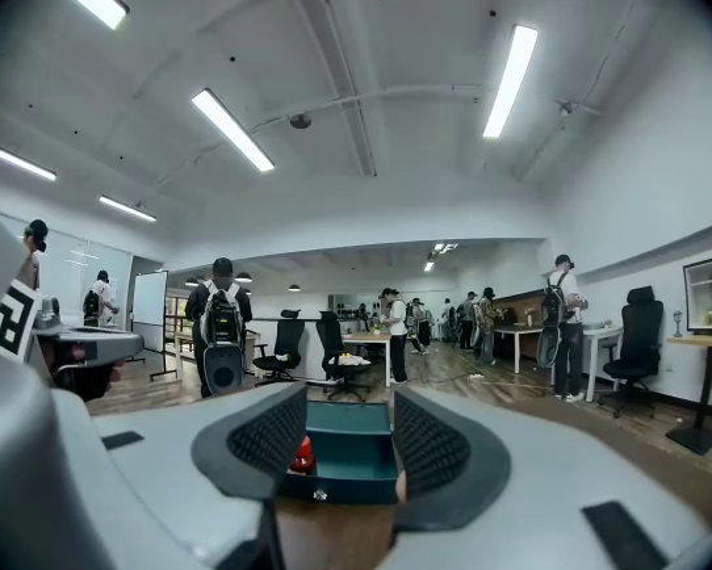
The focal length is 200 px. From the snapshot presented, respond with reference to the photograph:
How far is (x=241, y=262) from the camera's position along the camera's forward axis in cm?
363.0

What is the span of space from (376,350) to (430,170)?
372.2 centimetres

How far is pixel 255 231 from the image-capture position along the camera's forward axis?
3.485m

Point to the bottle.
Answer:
(302, 456)

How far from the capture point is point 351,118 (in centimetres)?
208.0

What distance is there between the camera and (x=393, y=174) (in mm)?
3005

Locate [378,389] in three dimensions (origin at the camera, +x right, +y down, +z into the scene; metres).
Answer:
(0.326, 1.471, 2.581)

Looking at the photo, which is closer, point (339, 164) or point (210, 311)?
point (210, 311)

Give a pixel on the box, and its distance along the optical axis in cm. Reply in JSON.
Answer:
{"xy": [350, 451], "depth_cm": 33.4}

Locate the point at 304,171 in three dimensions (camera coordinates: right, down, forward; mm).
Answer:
(-906, -2001, 3156)

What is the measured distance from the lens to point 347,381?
2514mm

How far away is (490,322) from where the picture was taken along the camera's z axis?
11.593 feet

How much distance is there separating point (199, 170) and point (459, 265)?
6160mm

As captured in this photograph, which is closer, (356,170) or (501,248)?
(356,170)

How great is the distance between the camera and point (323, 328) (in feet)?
8.324

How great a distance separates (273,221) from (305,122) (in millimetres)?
2172

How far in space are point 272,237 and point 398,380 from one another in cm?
322.7

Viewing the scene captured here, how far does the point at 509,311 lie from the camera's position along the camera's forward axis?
405.4 cm

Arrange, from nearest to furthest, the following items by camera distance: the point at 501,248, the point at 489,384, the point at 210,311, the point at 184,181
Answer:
1. the point at 210,311
2. the point at 489,384
3. the point at 184,181
4. the point at 501,248
